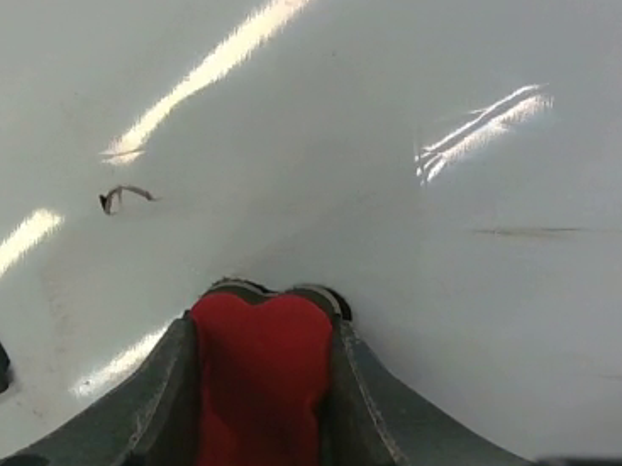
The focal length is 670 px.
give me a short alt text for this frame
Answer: Gripper holding a red object over a shiny, pale surface with a small dark mark.
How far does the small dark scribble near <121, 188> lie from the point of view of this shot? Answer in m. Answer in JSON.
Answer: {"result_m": 0.154}
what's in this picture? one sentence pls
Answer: Dark gripper fingers hold a red object with a dark and grey layered edge over a glossy pale grey surface that has a small dark squiggle, some faint smudges and bright light reflections on it.
